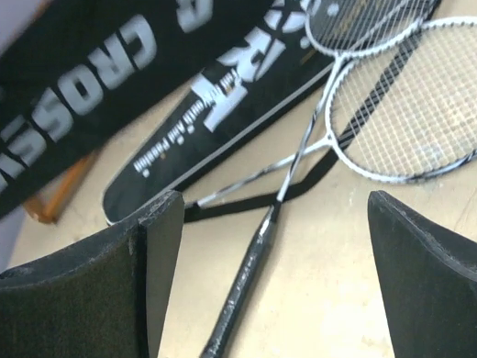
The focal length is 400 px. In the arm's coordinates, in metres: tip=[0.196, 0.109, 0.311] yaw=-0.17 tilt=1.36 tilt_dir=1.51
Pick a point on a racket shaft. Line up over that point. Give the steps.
Racket shaft: pixel (241, 286)
Where the gripper would land: (425, 288)
Offset right in the image ≈ -0.205 m
Offset up in the image ≈ 0.012 m
Image right, in the arm's axes = (cos(yaw), sin(yaw)) = (cos(-0.17), sin(-0.17)) = (0.986, -0.169)
Image up, in the arm's axes = (-sin(yaw), cos(yaw)) = (0.169, 0.986)
Move = offset right × image right + offset up × image up = -0.205 × (0.986, -0.169) + 0.012 × (0.169, 0.986) = (-0.200, 0.046) m
Target = tip + move = (0.196, 0.109) + (-0.200, 0.046) = (-0.004, 0.155) m
Distance to move = √((-0.200)² + 0.046²) = 0.205 m
Lined up before the move (within 0.02 m)? 0.205 ≥ 0.02, so no
